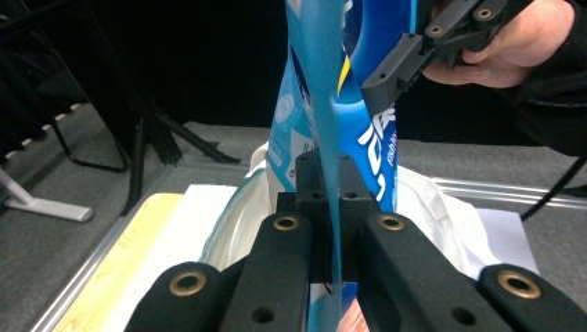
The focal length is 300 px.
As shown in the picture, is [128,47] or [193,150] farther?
[193,150]

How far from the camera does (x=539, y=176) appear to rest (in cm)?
119.0

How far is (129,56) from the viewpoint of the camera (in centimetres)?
118.4

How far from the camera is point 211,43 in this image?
48.98 inches

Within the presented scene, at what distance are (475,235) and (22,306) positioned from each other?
4.819ft

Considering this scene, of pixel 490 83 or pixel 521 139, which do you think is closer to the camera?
pixel 490 83

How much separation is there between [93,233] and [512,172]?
1781mm

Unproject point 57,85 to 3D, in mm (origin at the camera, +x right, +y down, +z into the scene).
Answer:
(-1071, -369, 1351)

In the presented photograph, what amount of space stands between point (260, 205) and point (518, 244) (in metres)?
0.331

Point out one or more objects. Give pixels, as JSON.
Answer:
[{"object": "snack bag", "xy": [332, 172]}]

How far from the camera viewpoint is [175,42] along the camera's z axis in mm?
1271

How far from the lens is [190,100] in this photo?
4.883ft

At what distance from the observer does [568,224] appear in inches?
40.94

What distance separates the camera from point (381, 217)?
76 millimetres

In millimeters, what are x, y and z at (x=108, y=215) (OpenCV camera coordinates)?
(-835, 220, 1349)

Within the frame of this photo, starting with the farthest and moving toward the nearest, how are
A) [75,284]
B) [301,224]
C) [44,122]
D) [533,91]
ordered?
[44,122] → [75,284] → [533,91] → [301,224]

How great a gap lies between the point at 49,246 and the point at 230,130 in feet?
3.095

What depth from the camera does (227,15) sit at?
115.1cm
